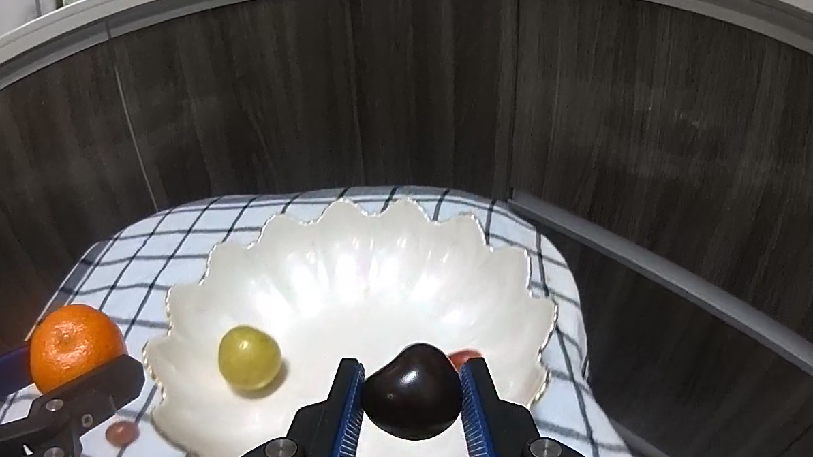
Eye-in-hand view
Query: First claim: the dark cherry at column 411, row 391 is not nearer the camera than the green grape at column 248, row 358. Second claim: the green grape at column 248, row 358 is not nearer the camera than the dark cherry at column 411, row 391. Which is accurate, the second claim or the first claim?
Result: the second claim
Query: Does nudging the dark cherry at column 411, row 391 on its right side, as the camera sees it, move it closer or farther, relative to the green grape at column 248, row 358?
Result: closer
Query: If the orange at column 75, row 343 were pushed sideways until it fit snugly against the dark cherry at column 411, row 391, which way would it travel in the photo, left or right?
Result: right
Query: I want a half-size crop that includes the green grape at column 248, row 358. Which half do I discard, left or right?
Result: right
